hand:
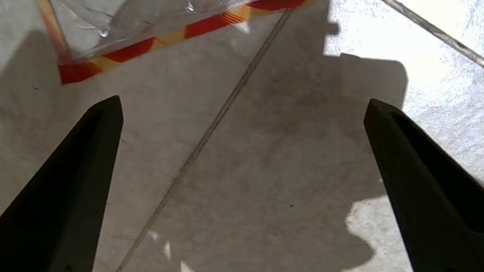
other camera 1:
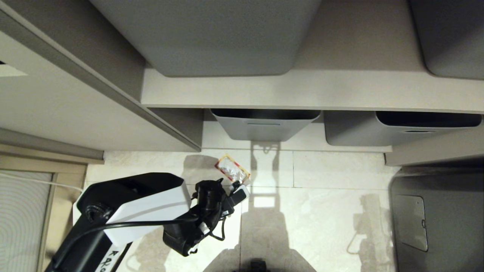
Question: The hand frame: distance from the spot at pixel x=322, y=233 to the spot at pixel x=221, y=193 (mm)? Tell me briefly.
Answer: Approximately 52 mm.

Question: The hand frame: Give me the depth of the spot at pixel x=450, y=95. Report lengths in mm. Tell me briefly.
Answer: 171 mm.

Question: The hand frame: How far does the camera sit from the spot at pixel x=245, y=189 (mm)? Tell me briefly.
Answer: Estimated at 198 mm.

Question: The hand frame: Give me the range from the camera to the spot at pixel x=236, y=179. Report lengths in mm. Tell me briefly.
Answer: Depth: 197 mm.

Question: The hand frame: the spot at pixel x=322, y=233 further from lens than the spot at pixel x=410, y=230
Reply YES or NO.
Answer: YES.

